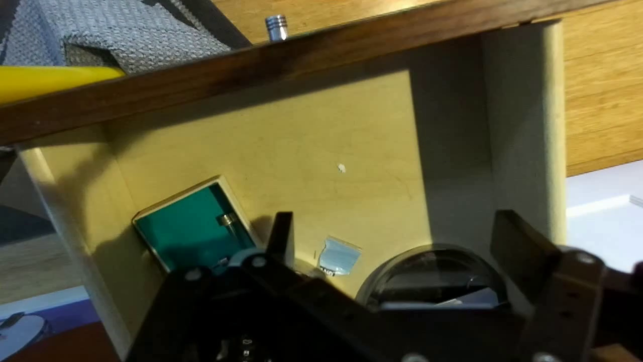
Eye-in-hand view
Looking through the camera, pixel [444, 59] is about 26.8 centimetres away.
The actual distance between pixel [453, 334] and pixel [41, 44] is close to 129.0 centimetres.
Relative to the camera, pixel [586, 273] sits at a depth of 10.8 centimetres.
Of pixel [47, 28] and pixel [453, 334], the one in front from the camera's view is pixel [453, 334].
